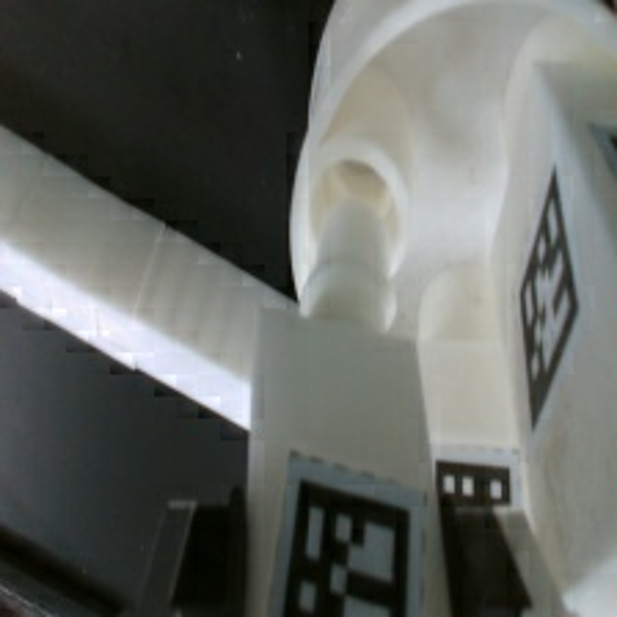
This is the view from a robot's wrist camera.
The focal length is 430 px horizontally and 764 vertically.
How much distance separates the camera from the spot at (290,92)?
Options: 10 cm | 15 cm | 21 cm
15 cm

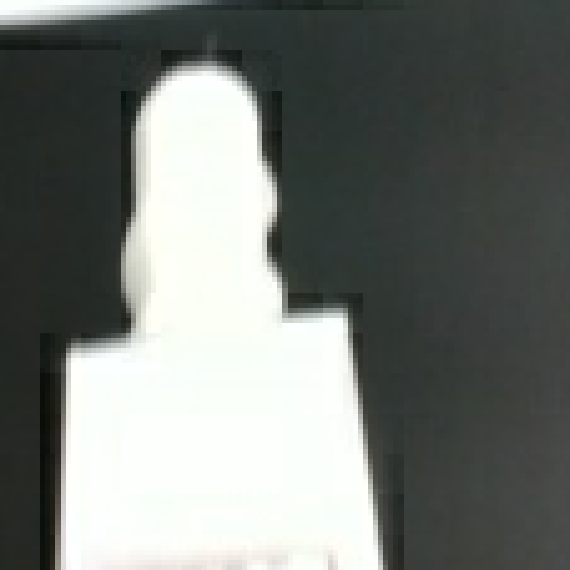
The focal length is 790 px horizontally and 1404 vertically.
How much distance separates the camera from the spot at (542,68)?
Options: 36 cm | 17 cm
17 cm

